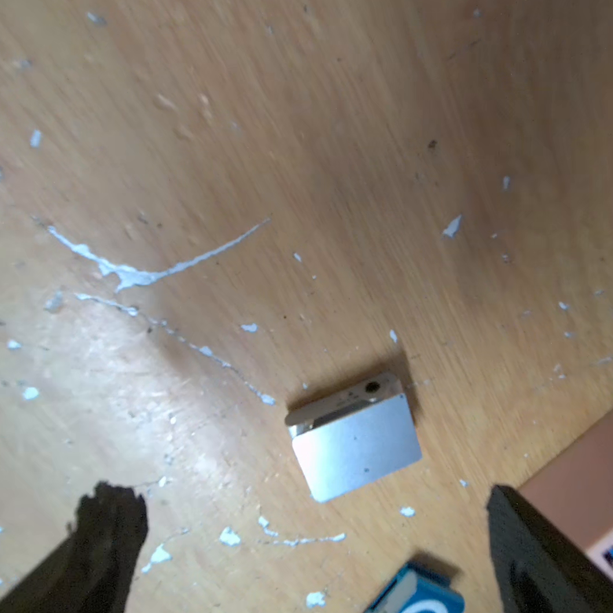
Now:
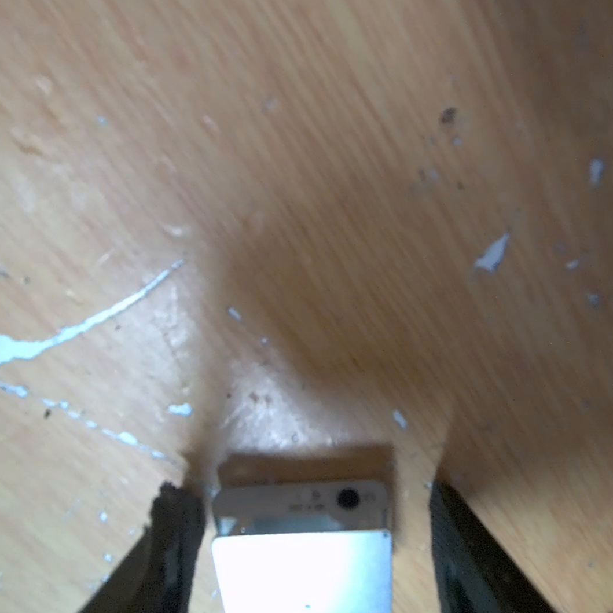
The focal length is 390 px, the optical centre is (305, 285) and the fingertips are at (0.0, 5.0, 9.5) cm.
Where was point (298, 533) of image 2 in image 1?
[348, 415]
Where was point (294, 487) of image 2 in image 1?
[335, 395]
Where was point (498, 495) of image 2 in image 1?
[451, 394]
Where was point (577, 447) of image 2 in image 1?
[497, 358]
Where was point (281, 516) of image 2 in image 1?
[332, 411]
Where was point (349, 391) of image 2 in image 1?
[364, 315]
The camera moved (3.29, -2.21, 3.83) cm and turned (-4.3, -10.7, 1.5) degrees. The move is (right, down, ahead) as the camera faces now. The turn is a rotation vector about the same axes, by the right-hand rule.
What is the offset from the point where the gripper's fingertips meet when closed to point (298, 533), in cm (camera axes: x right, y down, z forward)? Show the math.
Match in image 1: (348, 415)
Lens distortion: small
Corrected for the turn = (348, 415) rotated by (4.3, 10.7, -1.5) degrees = (425, 385)
Parallax in y = 385 − 533 = -148 px
Pixels from centre = 385 − 285 = 100 px
Depth = (focal length × move down − pixels from centre × move ahead) / parallax = (390 × (-2.21) − 100 × 3.83) / (-148) = (-861.9 − 383) / (-148) = -1244.9 / (-148) = 8.4 cm
Right of the camera ≈ -0.2 cm
Down from the camera ≈ 5.0 cm
From the fingertips = (right, down, depth) − fingertips = (-0.2, 5.0, 8.4) − (0.0, 5.0, 9.5) = (-0.2, 0.0, -1.1) cm
Between the fingers? yes
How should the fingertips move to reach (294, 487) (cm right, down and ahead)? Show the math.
Match in image 1: (335, 395)
Lens distortion: small
Corrected for the turn = (335, 395) rotated by (4.3, 10.7, -1.5) degrees = (412, 365)
Parallax in y = 365 − 487 = -122 px
Pixels from centre = 365 − 285 = 80 px
Depth = (focal length × move down − pixels from centre × move ahead) / parallax = (390 × (-2.21) − 80 × 3.83) / (-122) = (-861.9 − 306.4) / (-122) = -1168.3 / (-122) = 9.6 cm
Right of the camera ≈ -0.3 cm
Down from the camera ≈ 4.7 cm
From the fingertips = (right, down, depth) − fingertips = (-0.3, 4.7, 9.6) − (0.0, 5.0, 9.5) = (-0.3, -0.3, 0.1) cm
Between the fingers? yes
